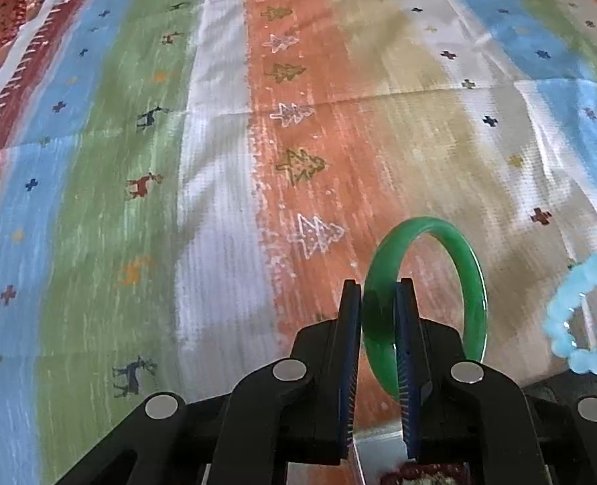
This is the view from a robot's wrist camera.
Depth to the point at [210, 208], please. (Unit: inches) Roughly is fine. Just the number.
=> 13
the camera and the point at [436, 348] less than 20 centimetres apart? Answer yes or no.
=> yes
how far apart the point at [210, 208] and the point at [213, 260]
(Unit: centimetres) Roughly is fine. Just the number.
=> 5
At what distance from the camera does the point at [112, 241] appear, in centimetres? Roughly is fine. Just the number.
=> 31
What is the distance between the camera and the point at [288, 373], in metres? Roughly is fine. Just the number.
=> 0.08
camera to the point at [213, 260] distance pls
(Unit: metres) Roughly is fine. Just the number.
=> 0.30
